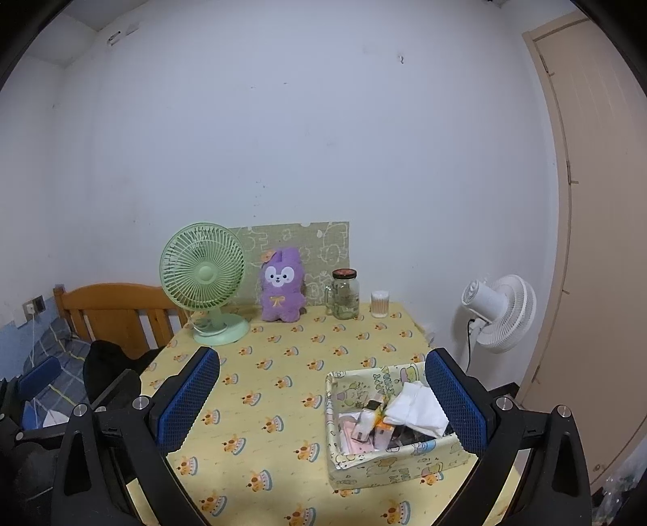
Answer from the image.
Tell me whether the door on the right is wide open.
No, it's closed.
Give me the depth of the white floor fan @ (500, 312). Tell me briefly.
26.6 inches, roughly.
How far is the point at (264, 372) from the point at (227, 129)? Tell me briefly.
~28.7 inches
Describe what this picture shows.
Two dark gripper arms with blue pads reach toward a table with a patterned yellow cloth, holding a green fan, a plush toy, a glass jar and a basket of small items, with a white fan beside it and a bed behind.
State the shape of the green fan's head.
Round
